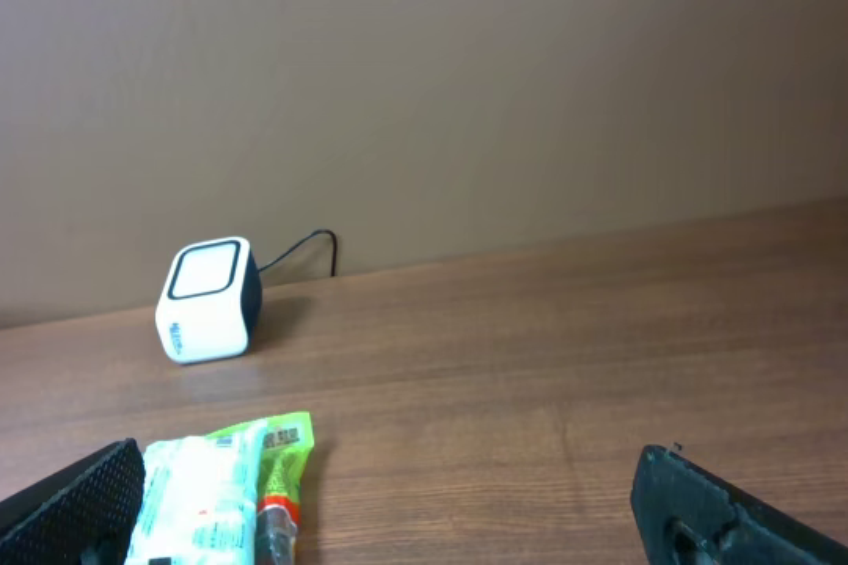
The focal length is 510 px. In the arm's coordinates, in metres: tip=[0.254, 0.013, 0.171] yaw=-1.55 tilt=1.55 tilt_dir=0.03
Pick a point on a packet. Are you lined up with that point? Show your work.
Packet: pixel (289, 440)
Spot straight below the gripper: below the image
Offset right in the image ≈ -0.101 m
Offset up in the image ≈ 0.194 m
Image right, in the arm's axes = (cos(yaw), sin(yaw)) = (cos(-1.55), sin(-1.55)) = (0.021, -1.000)
Image up, in the arm's axes = (-sin(yaw), cos(yaw)) = (1.000, 0.021)
Move = offset right * image right + offset up * image up = -0.101 * (0.021, -1.000) + 0.194 * (1.000, 0.021) = (0.192, 0.105) m
Target = tip + move = (0.254, 0.013) + (0.192, 0.105) = (0.446, 0.118) m
Distance to move = sqrt(0.192^2 + 0.105^2) = 0.219 m
Lined up (within 0.02 m)? 0.219 >= 0.02, so no
